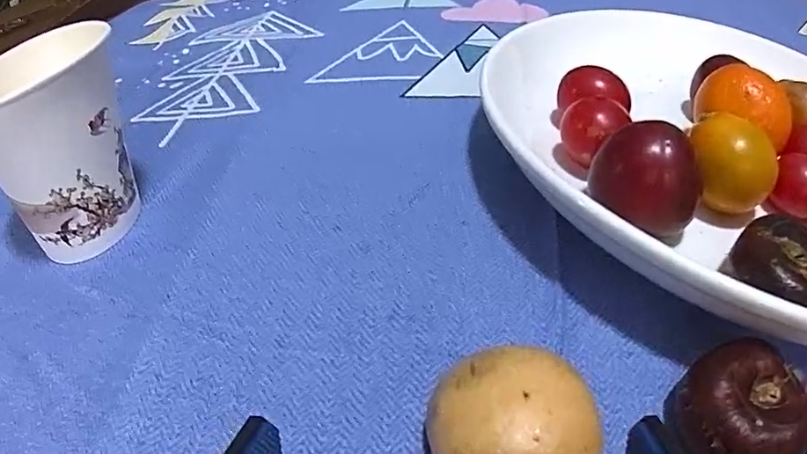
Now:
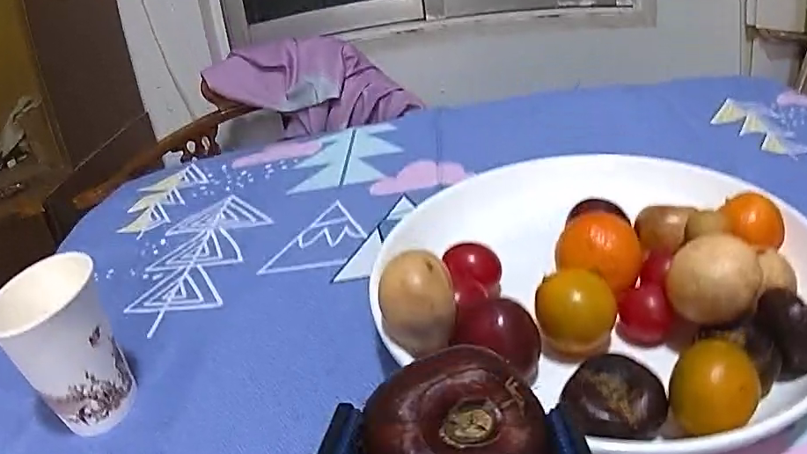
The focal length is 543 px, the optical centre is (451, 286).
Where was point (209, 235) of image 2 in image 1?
[243, 44]
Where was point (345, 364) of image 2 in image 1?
[427, 185]
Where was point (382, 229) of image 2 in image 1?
[461, 51]
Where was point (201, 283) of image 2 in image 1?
[233, 91]
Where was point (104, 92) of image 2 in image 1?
out of view
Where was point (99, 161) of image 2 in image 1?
out of view
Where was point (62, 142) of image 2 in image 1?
out of view
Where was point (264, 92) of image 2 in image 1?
out of view
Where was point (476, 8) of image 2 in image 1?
out of view
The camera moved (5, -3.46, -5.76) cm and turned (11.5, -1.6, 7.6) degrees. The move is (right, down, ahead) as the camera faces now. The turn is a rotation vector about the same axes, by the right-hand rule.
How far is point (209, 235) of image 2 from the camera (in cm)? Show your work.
Same point in image 1: (243, 44)
Lens distortion: too large to triangulate
Depth by eye ~ 41.7 cm
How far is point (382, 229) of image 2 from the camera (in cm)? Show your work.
Same point in image 1: (461, 51)
Lens distortion: too large to triangulate
Depth by eye ~ 38.6 cm
